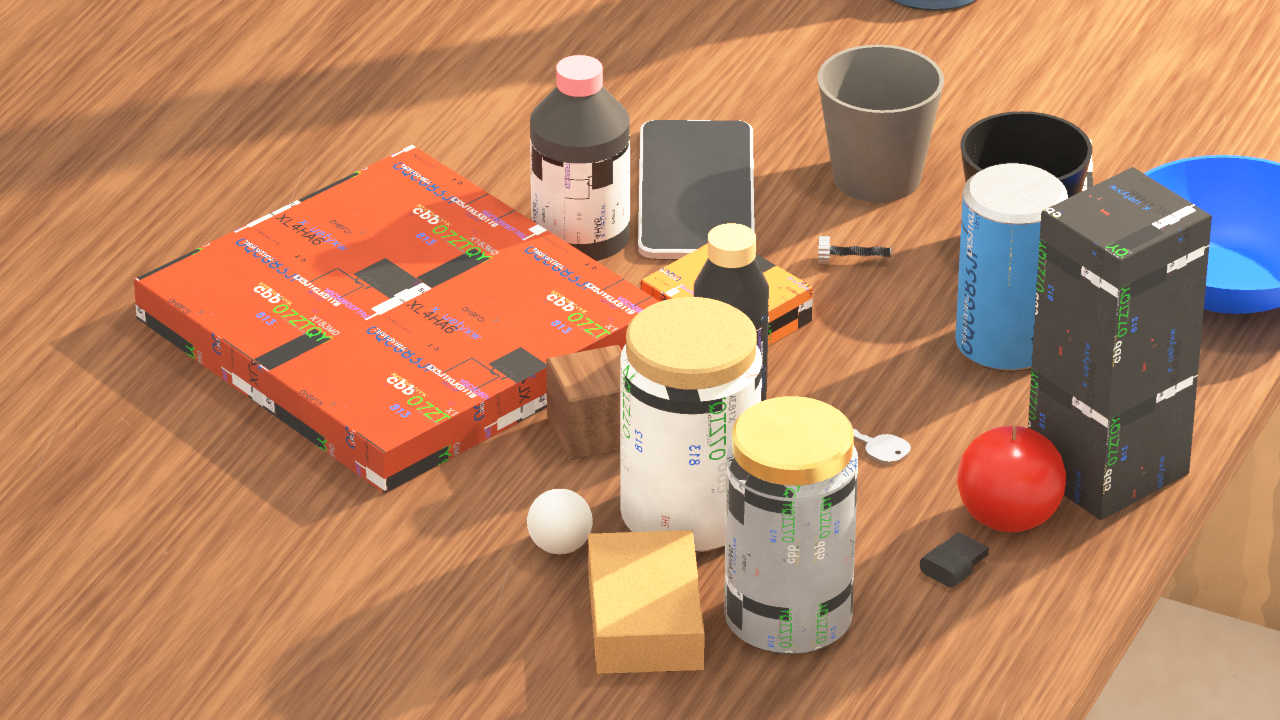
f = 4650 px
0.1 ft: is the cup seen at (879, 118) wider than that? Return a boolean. true
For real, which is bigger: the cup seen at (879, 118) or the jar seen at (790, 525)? That's the jar.
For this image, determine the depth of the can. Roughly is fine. That's 10 ft.
